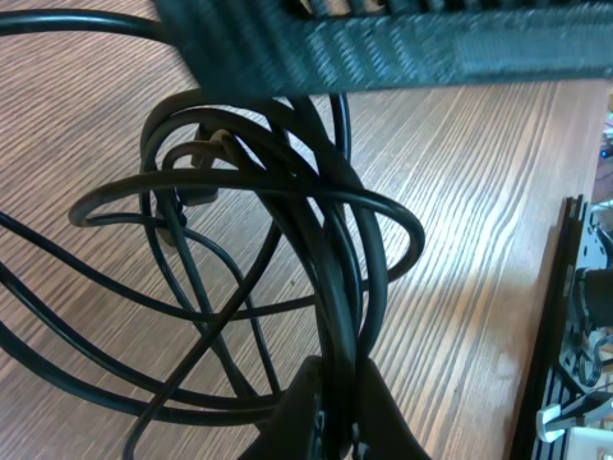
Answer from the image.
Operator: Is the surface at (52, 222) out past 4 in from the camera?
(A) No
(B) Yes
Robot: B
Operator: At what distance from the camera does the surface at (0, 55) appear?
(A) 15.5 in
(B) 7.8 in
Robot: B
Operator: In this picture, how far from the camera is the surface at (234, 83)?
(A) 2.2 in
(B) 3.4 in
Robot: A
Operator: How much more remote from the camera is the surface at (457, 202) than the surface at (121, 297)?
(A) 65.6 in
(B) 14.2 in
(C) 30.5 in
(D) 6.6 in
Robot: D
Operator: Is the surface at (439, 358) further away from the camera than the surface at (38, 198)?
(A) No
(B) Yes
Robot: B
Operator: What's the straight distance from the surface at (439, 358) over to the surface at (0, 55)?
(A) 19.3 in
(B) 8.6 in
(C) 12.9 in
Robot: C
